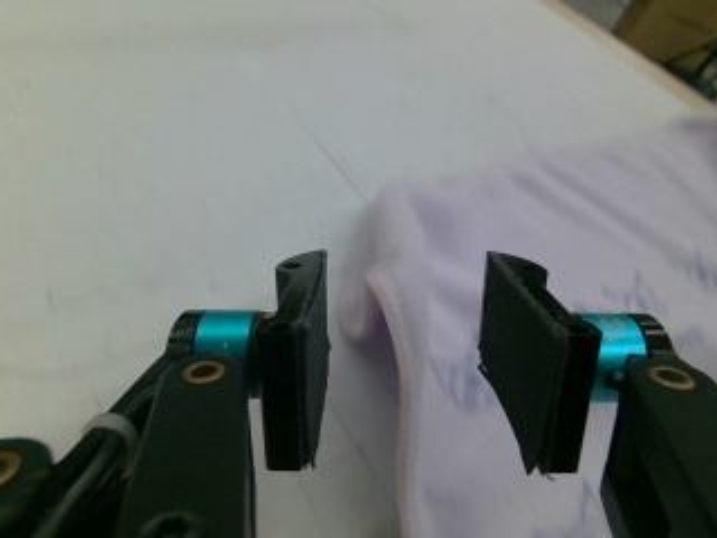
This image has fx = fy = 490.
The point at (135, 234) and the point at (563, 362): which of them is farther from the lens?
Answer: The point at (135, 234).
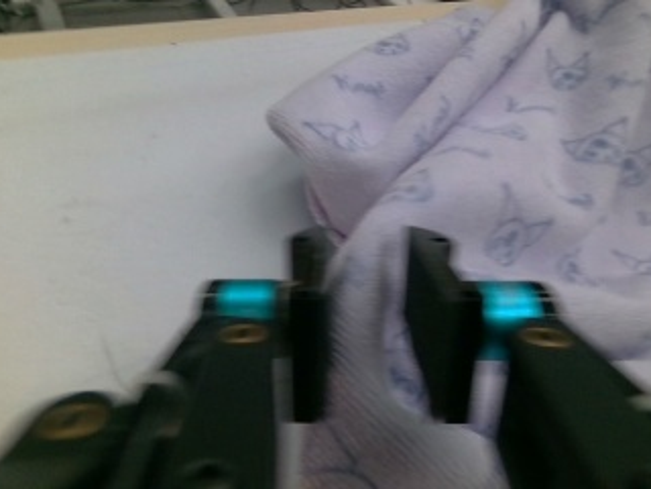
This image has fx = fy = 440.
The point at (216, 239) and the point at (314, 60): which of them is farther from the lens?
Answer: The point at (314, 60).
